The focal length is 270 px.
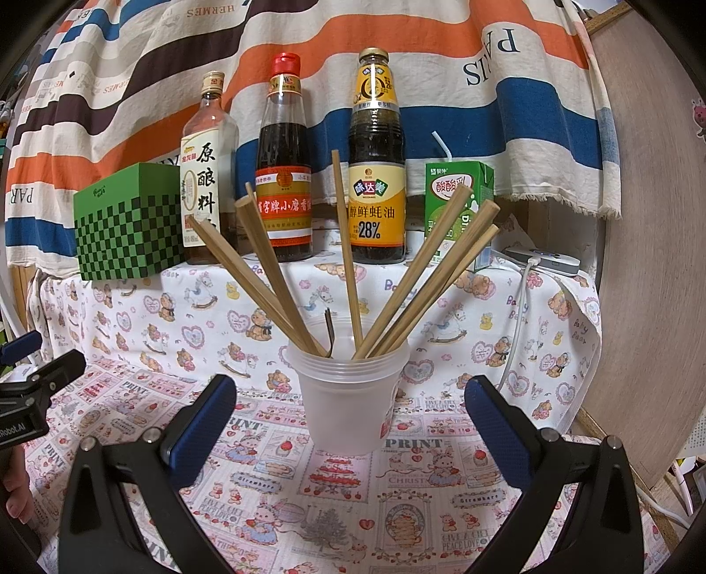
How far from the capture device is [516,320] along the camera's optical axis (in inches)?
10.05

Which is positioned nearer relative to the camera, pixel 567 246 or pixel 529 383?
pixel 529 383

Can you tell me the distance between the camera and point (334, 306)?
262mm

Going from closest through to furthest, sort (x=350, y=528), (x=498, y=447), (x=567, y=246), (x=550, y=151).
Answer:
(x=498, y=447) < (x=350, y=528) < (x=550, y=151) < (x=567, y=246)

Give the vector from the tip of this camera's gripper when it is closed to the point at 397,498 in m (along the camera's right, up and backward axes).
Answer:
(0.034, -0.114, -0.032)

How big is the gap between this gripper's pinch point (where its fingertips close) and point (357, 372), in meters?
0.05

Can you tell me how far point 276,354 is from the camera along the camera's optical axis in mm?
284

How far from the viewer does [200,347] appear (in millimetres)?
289

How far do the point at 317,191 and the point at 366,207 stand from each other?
0.10 meters

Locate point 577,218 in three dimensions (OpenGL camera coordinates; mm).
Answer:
(300, 105, -253)

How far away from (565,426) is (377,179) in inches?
15.34

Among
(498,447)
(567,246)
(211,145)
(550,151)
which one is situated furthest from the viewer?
(567,246)

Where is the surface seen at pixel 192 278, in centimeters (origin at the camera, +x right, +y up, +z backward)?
(-17.6, 2.1, -26.2)

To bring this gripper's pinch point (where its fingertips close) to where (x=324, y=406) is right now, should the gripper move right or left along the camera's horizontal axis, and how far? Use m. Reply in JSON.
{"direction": "left", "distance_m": 0.021}

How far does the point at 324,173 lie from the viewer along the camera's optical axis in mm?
296

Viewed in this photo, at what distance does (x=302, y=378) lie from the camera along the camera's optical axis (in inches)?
7.51

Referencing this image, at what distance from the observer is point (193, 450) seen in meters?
0.06

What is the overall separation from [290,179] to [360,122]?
0.303 ft

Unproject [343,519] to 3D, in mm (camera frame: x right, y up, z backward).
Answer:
(-5, -156, -144)

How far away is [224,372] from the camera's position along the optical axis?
0.30m

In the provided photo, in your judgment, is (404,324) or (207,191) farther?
(207,191)

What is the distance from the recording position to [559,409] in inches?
10.62

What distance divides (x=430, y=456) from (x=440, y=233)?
192 mm

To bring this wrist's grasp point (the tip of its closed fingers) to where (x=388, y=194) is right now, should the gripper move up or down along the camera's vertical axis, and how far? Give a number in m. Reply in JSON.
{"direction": "up", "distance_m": 0.134}

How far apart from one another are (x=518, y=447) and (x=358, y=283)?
205mm

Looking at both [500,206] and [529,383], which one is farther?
[500,206]

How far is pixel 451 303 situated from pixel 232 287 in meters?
0.22
